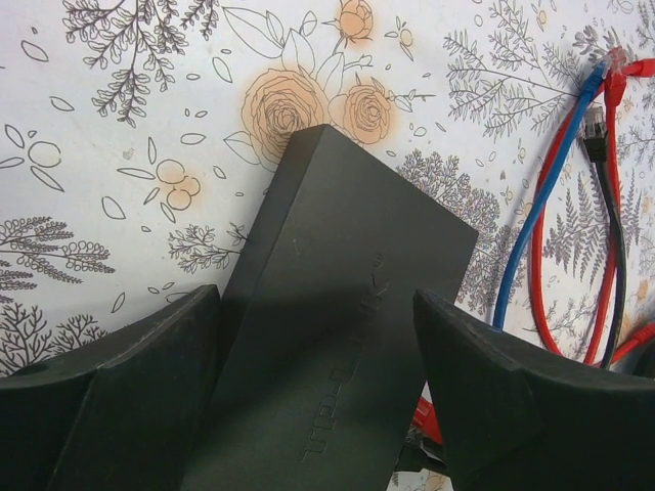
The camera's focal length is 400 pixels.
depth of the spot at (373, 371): 16 cm
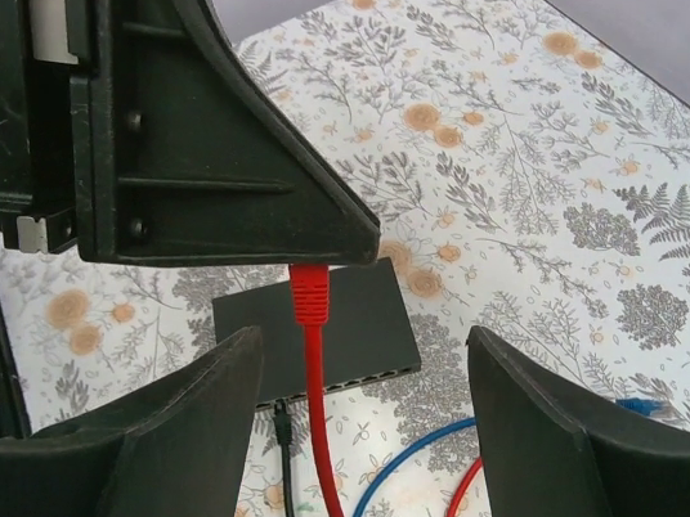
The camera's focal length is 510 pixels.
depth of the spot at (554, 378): 10 cm
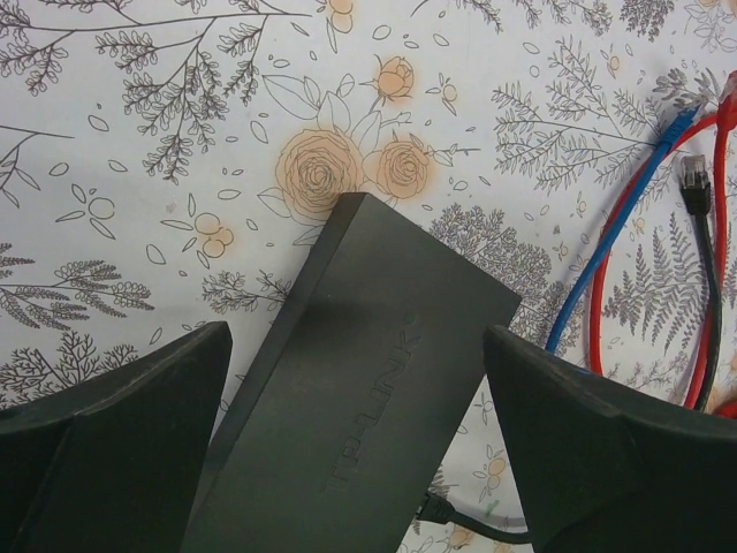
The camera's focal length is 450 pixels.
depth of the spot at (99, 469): 8 cm
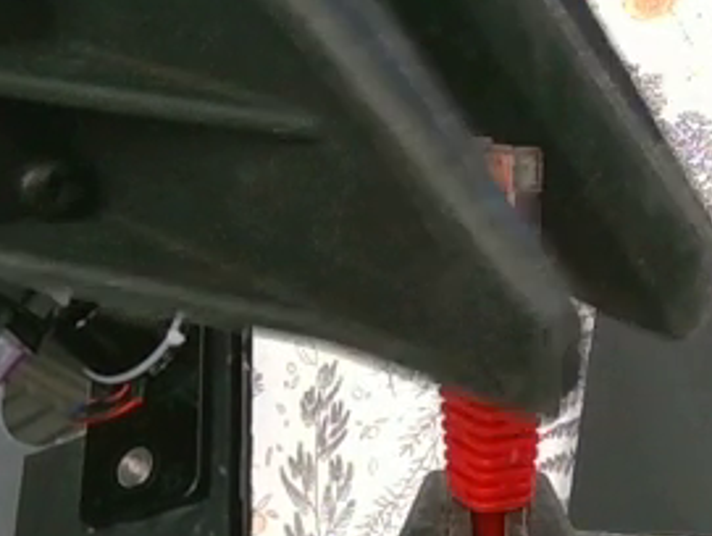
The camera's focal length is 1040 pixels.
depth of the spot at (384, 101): 10 cm
